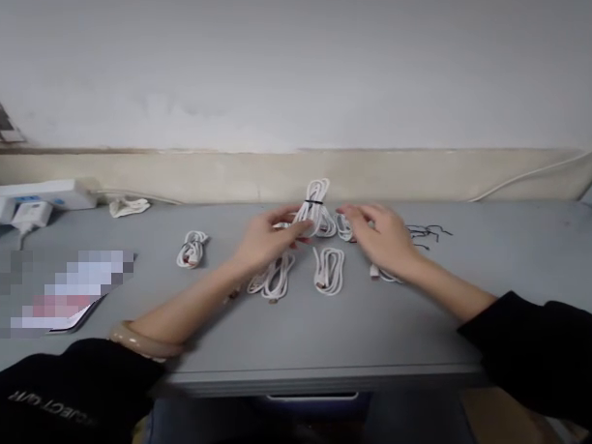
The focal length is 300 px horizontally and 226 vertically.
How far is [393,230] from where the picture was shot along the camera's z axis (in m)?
0.318

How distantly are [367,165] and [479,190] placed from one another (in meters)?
0.242

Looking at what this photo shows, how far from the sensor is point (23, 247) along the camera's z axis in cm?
44.4

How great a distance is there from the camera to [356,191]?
59.4 centimetres

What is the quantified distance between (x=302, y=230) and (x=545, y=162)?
50.4 centimetres

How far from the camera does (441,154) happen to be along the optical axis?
54.6 centimetres

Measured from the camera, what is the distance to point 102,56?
45.0 centimetres

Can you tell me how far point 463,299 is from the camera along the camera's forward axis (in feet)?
0.896

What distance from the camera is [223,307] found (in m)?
0.326

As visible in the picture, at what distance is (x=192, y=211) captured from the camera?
56.0 cm

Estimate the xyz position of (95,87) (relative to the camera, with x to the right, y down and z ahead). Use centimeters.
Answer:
(-29.9, -26.6, 46.5)

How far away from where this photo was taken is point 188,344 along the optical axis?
0.282 meters

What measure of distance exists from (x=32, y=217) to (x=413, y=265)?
572 mm

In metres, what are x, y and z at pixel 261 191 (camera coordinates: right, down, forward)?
(-0.064, -0.075, 0.573)

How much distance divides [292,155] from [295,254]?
24.3cm

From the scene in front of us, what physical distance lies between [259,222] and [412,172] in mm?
363

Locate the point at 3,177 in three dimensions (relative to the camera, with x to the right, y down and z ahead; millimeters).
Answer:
(-498, -100, 532)
